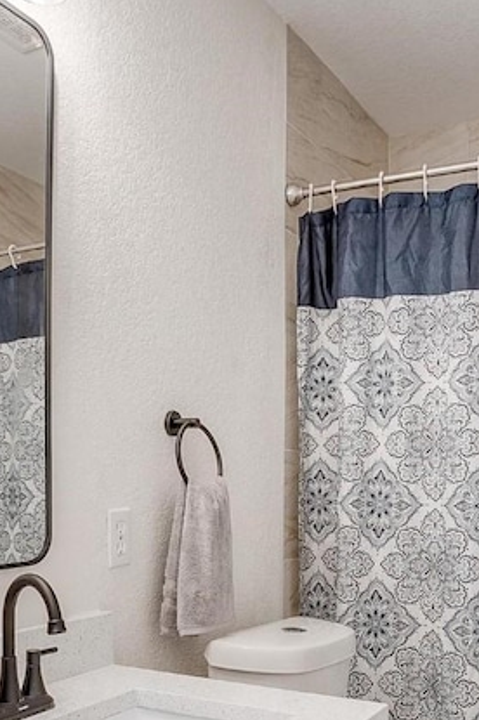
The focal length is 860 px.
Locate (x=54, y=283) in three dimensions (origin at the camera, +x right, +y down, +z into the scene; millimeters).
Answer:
(-320, -124, 1534)

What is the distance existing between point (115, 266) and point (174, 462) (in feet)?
1.39

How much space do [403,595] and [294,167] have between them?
1.20 metres

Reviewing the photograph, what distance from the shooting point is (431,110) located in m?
2.99

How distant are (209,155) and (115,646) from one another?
111cm

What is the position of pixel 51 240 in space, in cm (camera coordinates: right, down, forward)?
(-32, -19, 152)

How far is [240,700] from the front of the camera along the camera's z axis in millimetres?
1255

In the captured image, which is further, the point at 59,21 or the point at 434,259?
the point at 434,259

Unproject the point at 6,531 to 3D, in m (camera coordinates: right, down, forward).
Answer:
(-0.37, 0.28, 1.34)

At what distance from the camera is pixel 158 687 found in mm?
1337

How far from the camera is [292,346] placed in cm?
240

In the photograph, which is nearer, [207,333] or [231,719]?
[231,719]

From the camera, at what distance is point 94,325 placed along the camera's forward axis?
1.62m

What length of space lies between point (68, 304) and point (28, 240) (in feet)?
0.49

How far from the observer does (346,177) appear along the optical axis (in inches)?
109

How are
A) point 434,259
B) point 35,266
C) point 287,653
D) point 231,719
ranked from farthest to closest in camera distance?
point 434,259, point 287,653, point 35,266, point 231,719

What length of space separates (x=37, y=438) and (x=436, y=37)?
1.73 meters

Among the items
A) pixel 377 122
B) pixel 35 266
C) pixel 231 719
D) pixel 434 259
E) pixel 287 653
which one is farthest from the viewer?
pixel 377 122

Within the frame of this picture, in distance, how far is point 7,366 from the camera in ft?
4.51

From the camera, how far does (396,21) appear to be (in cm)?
246

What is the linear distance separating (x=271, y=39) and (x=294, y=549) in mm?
1343

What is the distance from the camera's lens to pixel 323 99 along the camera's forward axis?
267 cm

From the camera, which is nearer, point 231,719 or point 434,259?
point 231,719
